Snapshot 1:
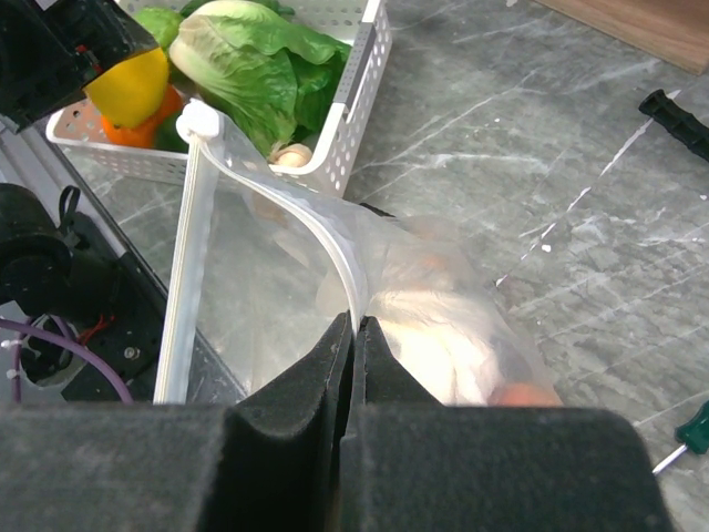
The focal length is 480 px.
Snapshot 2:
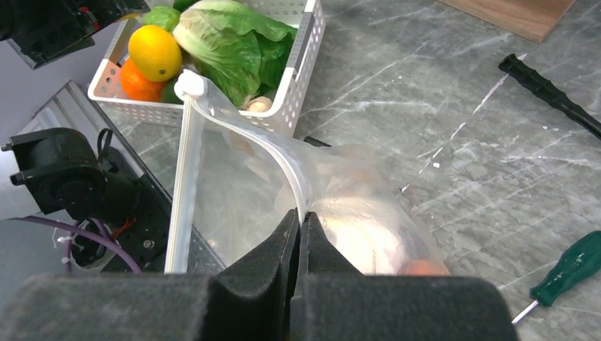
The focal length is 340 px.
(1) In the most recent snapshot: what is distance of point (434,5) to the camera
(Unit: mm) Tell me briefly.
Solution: Approximately 456 millimetres.
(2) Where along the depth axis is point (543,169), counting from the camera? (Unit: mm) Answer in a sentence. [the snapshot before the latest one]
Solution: I'd estimate 395 millimetres.
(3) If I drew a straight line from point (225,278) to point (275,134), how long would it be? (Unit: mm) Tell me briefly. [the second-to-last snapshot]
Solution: 137 millimetres or so.
